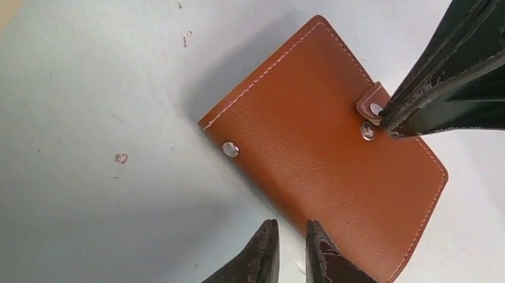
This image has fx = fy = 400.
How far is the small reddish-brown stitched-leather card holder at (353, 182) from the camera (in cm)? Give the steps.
Physical size ≈ 10.4 cm
Edge pixels: (258, 68), (416, 244)
Apparent size = √((416 − 258)² + (244 − 68)²) = 237 px
Distance = focal length × physical size / apparent size = 400 × 10.4 / 237 = 17.6 cm
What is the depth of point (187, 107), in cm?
15.9
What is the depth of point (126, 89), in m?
0.147
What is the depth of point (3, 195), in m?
0.120
